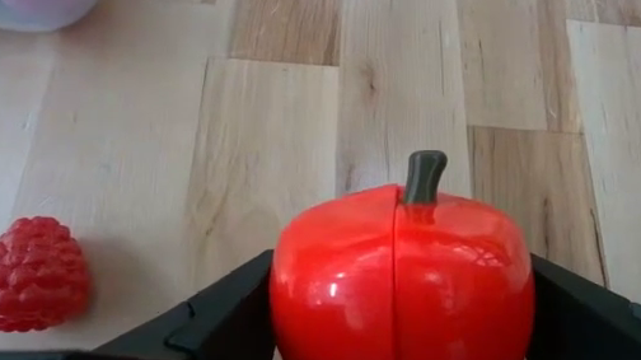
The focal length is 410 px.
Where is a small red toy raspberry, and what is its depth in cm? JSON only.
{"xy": [28, 274], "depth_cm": 9.3}
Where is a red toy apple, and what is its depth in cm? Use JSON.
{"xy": [399, 294], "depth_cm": 7.0}
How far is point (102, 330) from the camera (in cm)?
10.6
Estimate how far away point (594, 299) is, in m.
0.076
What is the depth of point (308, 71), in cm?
13.7
